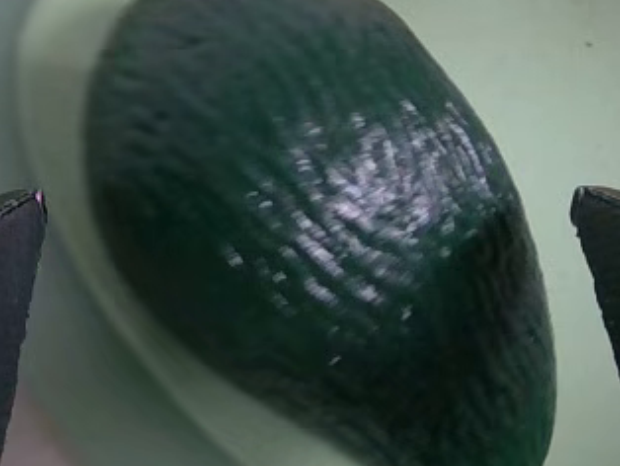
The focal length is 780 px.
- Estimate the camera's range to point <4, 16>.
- Around 142 mm.
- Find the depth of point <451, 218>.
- Around 106 mm.
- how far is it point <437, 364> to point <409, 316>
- Around 8 mm.
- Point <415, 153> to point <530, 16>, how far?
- Around 113 mm.
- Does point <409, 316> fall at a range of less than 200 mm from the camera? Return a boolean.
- True
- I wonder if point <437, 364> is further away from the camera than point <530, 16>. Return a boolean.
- False
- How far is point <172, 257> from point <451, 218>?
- Around 37 mm.
